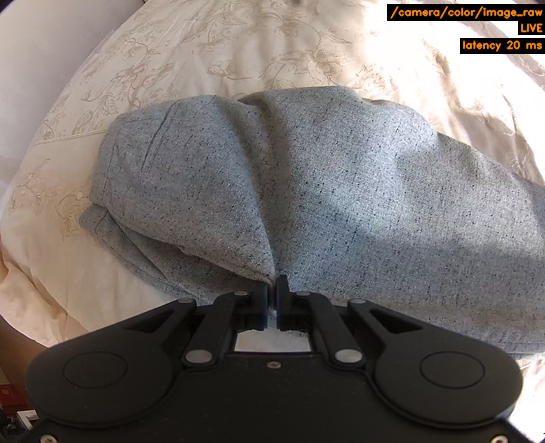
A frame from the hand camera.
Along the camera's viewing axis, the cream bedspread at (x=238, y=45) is 12.0 inches out.
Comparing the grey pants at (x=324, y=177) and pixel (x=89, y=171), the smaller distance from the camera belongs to the grey pants at (x=324, y=177).
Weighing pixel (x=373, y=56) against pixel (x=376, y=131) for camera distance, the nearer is pixel (x=376, y=131).
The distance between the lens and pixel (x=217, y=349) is 2.5 inches.
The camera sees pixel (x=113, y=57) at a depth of 15.0 inches.
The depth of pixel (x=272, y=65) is 10.9 inches.
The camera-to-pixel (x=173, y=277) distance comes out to 7.7 inches.
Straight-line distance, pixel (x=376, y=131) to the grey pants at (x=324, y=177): 2.2 inches.
